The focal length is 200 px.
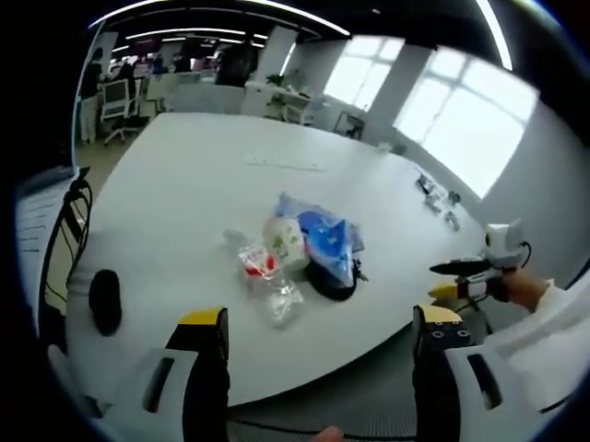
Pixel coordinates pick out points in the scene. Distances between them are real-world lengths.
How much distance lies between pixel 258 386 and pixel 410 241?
23.03 inches

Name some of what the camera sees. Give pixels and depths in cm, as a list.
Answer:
- table (184, 193): 37.5 cm

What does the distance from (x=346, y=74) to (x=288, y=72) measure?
212.0 centimetres

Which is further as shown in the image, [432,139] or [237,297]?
[432,139]

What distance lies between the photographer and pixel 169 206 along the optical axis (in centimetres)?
33.2

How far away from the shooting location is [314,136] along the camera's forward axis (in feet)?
3.396

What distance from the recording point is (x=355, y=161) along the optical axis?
3.153 feet

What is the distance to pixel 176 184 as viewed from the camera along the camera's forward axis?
1.260 ft

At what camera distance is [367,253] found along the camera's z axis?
464mm

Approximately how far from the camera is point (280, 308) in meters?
0.286

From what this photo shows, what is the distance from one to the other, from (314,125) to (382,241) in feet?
10.645

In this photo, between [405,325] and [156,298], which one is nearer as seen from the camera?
[156,298]

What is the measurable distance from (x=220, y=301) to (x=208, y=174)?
1.159ft

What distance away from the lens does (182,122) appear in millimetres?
649

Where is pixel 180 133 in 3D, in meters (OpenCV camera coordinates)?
(-0.533, -0.372, 0.572)

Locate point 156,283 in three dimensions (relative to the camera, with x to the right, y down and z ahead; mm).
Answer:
(-248, 88, 222)

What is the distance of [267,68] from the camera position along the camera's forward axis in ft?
12.796

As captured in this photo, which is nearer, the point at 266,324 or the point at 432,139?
the point at 266,324
